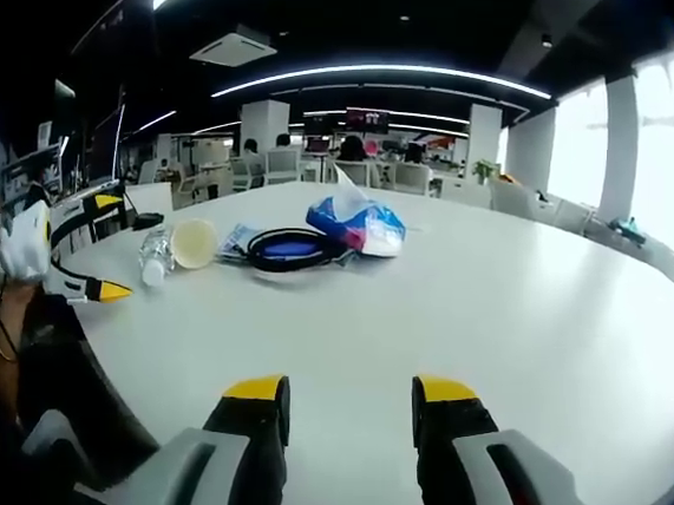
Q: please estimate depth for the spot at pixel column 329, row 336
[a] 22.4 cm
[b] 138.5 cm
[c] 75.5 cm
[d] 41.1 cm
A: a
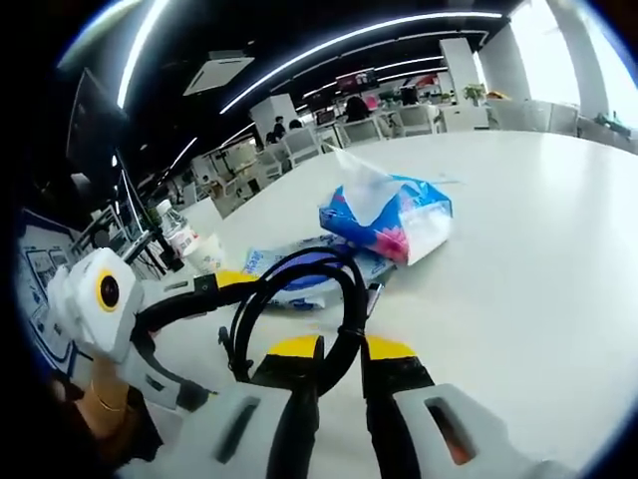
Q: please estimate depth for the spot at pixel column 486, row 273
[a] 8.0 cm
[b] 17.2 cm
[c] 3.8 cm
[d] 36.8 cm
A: b
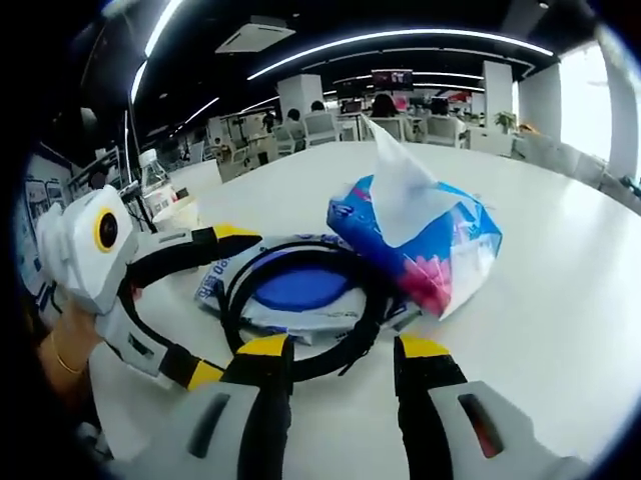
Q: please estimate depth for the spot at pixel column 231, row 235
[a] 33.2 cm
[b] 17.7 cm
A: b
